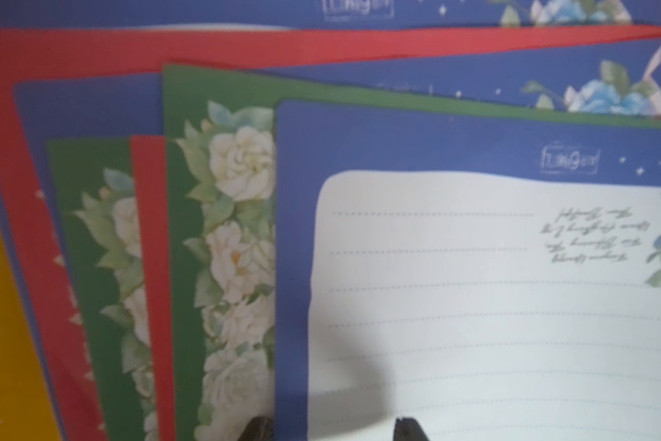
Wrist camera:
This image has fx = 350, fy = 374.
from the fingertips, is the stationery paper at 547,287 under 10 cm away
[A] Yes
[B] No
A
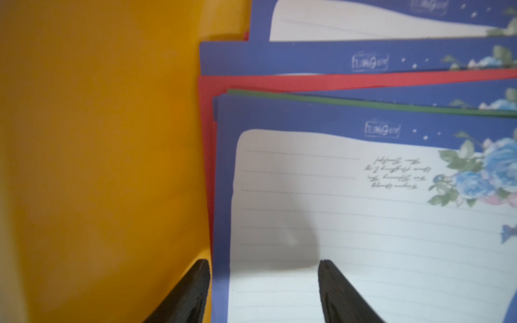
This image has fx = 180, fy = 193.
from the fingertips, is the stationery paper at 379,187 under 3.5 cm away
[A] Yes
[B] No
B
